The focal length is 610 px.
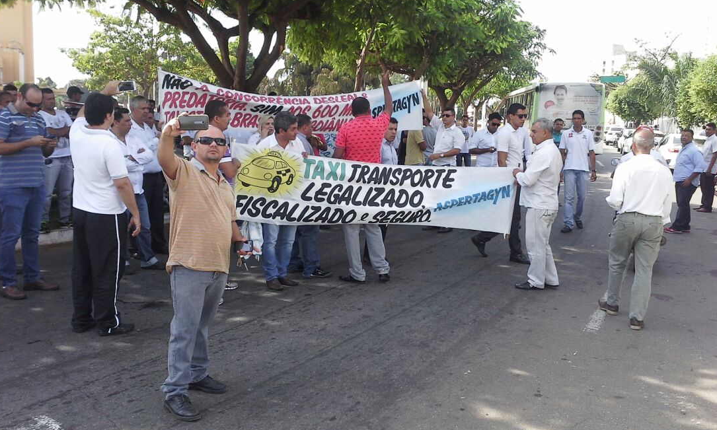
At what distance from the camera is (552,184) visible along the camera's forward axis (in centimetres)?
691

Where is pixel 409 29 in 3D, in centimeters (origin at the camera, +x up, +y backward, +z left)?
(395, -1304, -108)

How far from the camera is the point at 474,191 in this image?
766cm

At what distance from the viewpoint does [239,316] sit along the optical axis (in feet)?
19.7

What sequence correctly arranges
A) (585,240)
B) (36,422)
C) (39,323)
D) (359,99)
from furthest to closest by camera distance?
(585,240) → (359,99) → (39,323) → (36,422)

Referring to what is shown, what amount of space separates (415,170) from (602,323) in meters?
2.82

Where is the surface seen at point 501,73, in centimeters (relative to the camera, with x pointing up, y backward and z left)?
(682, -2956, -692)

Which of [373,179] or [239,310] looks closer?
[239,310]

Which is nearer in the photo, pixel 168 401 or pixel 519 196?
pixel 168 401

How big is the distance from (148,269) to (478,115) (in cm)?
6187

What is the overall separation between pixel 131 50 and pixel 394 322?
31.2m

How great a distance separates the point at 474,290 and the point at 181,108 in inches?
186

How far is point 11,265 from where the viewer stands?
20.8ft

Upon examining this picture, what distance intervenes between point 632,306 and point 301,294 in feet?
11.0

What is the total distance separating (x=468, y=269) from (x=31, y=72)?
51.0m

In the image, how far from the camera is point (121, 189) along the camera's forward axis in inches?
204

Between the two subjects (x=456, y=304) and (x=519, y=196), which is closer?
(x=456, y=304)

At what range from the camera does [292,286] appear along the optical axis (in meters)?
7.03

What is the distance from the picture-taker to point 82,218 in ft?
17.3

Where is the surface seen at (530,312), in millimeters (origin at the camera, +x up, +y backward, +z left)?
(-992, -6227, -1750)

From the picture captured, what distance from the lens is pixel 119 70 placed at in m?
35.0

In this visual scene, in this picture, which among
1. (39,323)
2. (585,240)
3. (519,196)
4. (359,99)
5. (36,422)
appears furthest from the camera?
(585,240)

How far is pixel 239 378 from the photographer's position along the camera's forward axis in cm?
454
